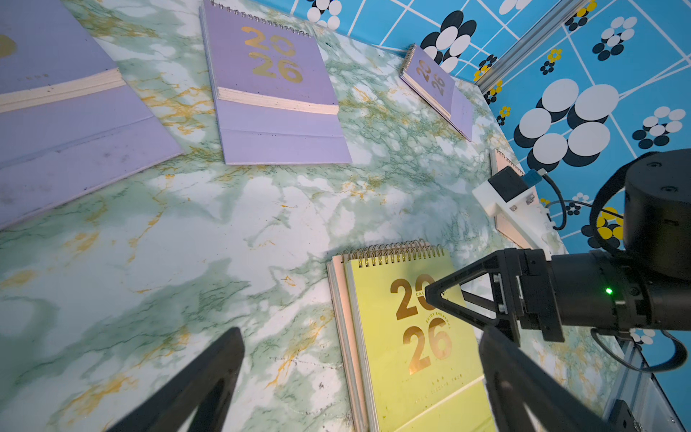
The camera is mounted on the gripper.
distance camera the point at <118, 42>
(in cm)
23.7 cm.
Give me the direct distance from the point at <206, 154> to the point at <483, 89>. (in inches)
32.7 in.
